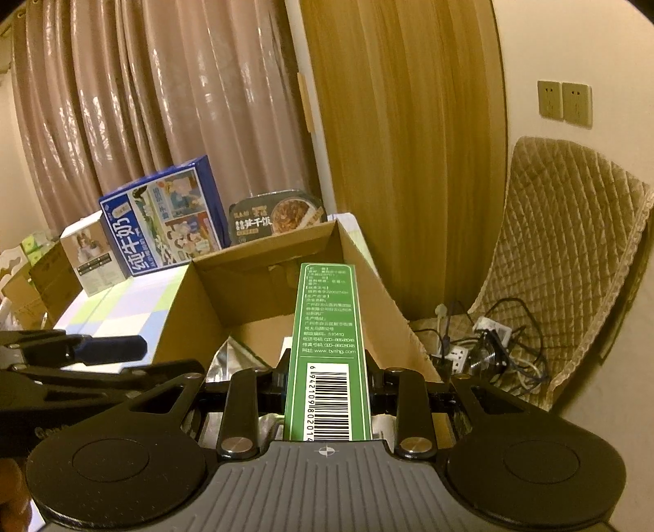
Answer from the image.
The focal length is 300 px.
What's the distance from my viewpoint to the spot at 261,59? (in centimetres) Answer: Around 110.0cm.
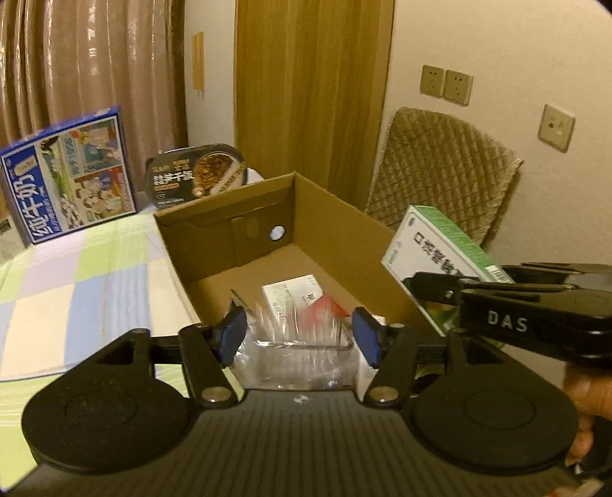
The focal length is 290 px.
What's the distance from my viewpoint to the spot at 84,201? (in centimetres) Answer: Around 44.4cm.
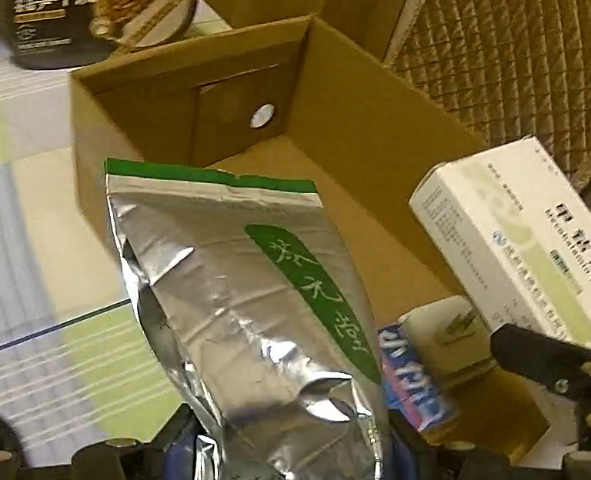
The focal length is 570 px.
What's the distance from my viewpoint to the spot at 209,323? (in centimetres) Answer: Around 13.1cm.
